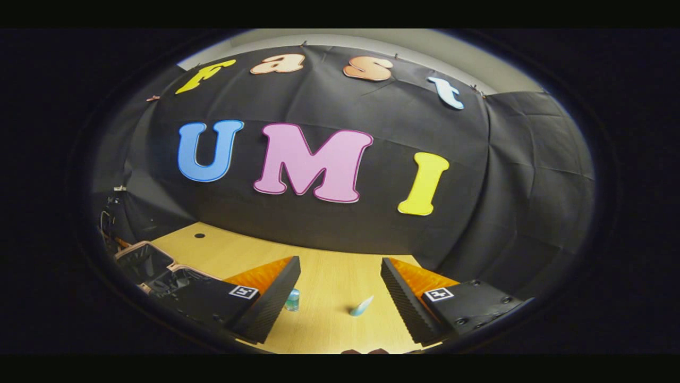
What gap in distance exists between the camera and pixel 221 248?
0.50 metres

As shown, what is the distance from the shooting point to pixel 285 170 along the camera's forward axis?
19.89 inches

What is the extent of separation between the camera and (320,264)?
57.9 cm

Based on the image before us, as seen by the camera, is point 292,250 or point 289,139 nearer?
point 289,139

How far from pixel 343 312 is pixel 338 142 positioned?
0.59m

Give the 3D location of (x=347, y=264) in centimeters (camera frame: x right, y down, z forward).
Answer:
(2.7, 27.4, 61.0)

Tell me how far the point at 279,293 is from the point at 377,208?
0.54 m

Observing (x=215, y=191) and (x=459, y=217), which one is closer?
(x=215, y=191)

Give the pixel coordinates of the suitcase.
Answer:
(139, 254)

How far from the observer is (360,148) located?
1.624 ft

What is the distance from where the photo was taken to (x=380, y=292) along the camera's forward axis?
0.46m

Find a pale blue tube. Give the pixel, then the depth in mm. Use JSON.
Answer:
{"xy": [362, 306], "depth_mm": 310}

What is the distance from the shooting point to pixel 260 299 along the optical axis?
65 millimetres

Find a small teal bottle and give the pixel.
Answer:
(292, 299)

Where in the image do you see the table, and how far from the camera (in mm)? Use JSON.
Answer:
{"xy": [329, 276], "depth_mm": 517}

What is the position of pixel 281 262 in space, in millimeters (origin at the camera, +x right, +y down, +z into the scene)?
(-52, 58, 126)

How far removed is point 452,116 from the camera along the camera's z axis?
0.45 meters

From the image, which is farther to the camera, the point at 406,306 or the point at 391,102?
the point at 391,102

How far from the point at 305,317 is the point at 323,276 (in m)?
0.21

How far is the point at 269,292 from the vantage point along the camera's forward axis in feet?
0.25

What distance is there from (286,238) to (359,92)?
2.298 ft
